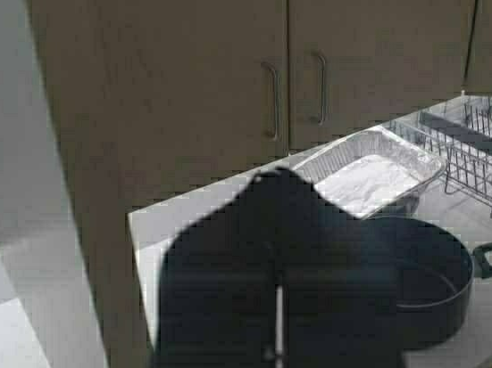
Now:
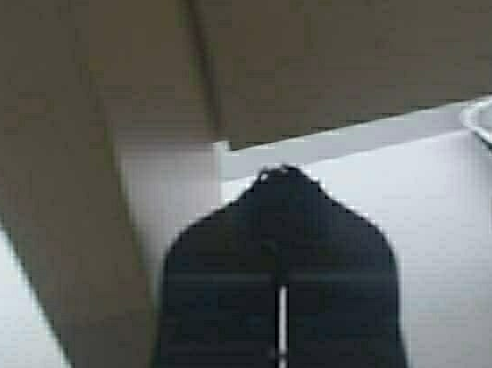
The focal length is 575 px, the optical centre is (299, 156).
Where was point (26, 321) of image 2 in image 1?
out of view
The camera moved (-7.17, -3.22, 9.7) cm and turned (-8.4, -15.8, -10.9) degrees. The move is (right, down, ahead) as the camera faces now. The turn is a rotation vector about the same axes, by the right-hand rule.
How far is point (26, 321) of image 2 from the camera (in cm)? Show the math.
In image 1: out of view, so can't triangulate
Depth ≈ 75.5 cm
